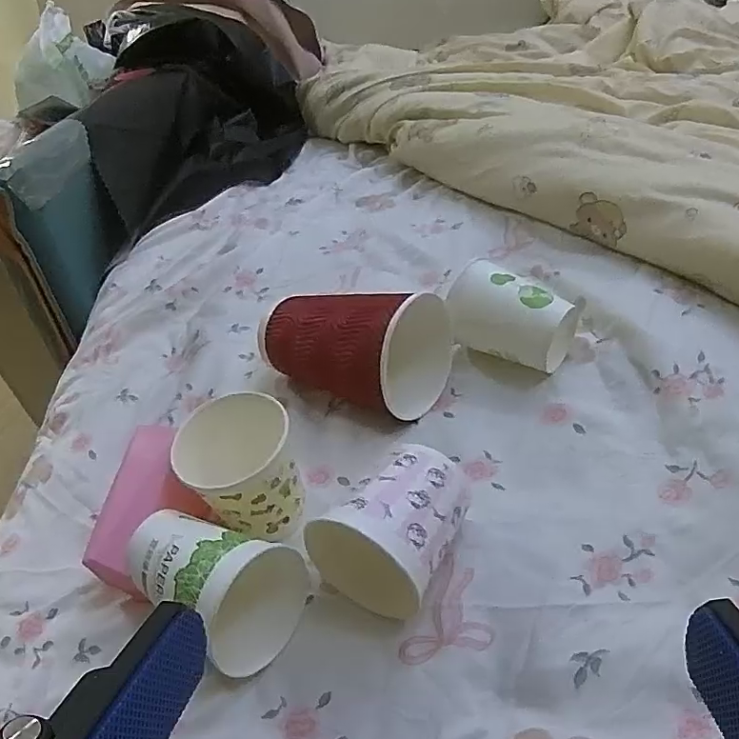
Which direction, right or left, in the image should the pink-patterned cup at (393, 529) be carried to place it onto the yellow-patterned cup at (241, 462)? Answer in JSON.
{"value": "left"}
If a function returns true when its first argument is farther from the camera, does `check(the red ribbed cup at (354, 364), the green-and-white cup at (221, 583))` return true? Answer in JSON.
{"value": "yes"}
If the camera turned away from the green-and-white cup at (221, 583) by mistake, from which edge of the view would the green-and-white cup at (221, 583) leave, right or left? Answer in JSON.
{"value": "left"}
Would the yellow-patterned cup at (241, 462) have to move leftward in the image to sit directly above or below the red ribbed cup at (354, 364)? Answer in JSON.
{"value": "no"}
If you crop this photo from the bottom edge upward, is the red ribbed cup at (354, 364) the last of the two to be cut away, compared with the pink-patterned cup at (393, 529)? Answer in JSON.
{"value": "yes"}
